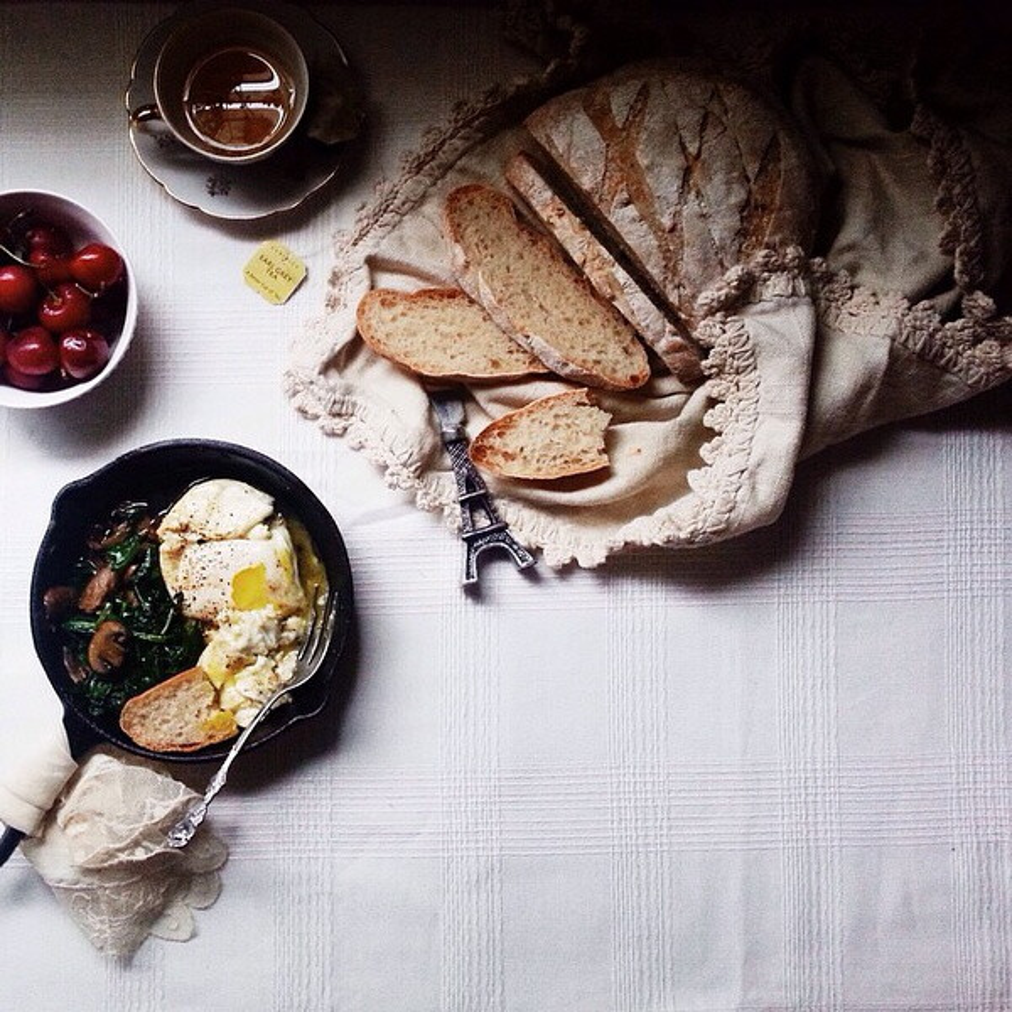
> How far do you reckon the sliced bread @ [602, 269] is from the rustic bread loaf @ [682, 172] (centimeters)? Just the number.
6.8
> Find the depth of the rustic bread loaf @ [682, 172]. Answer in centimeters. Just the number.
93.6
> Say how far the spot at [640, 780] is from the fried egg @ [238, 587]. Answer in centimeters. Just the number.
25.9
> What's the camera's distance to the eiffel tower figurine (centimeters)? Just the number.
98.7
